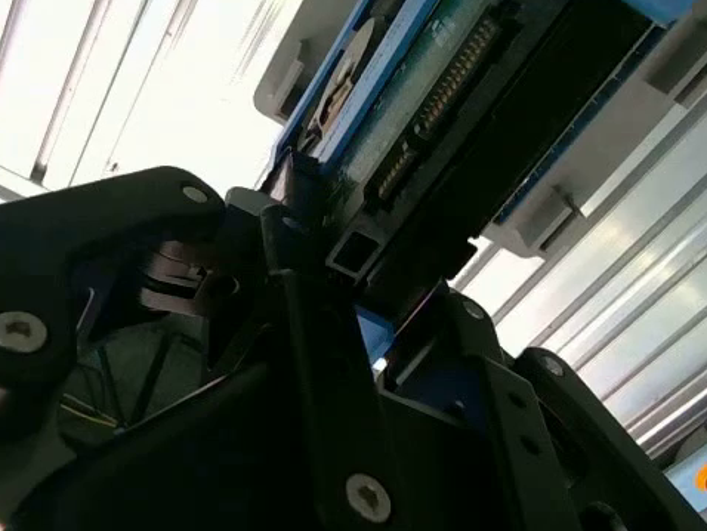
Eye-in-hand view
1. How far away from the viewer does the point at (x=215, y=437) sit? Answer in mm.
74
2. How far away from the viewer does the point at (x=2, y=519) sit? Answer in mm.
59
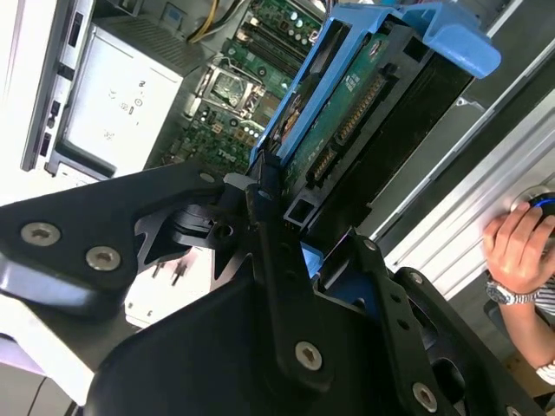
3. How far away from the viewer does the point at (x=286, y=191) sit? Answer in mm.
141
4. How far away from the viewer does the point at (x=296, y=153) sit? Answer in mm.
155
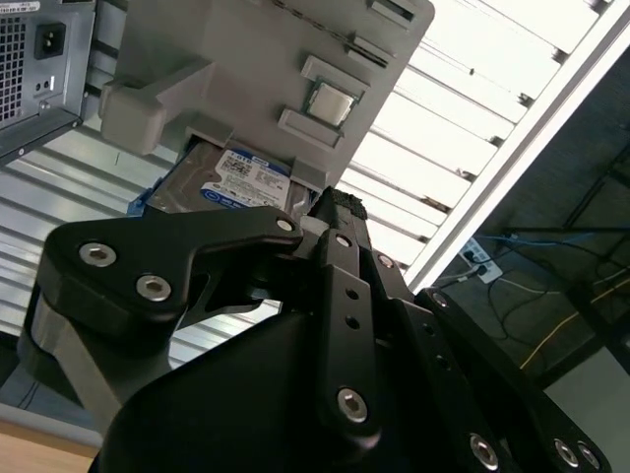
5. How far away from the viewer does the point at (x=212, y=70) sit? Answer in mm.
326
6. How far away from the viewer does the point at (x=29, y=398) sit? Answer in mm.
1483
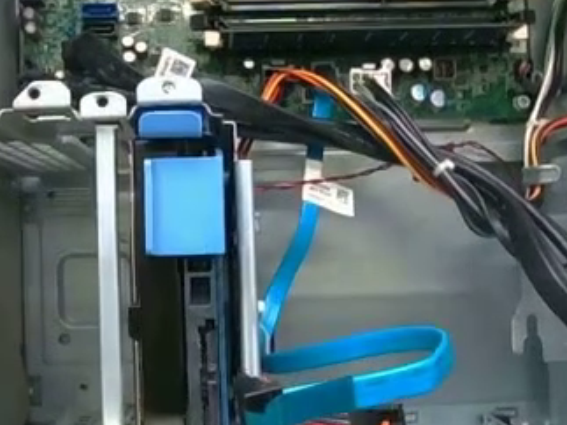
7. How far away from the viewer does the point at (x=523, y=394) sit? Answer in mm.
353
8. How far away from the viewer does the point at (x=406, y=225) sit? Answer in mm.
355
